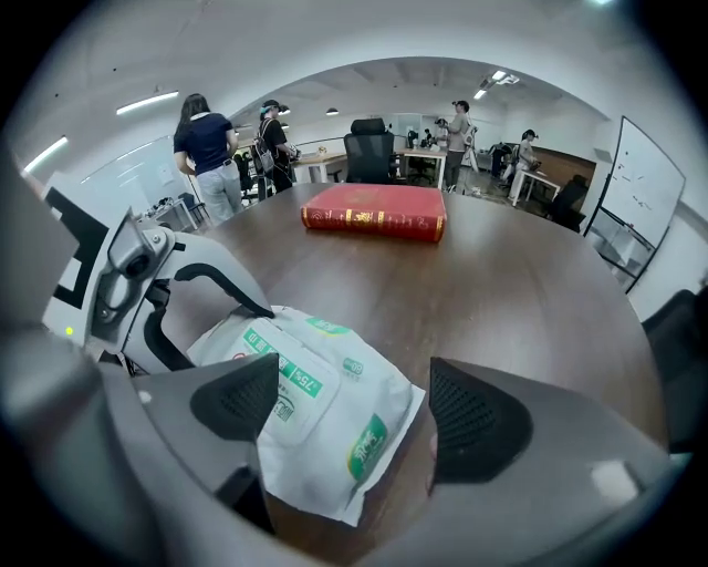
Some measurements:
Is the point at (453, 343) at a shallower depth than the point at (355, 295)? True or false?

true

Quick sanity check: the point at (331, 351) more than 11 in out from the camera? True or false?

false

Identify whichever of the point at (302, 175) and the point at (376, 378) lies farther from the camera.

point at (302, 175)

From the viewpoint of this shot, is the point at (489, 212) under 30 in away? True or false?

true

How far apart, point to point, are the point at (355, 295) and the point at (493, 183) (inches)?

238.6

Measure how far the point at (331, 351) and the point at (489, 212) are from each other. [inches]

20.7

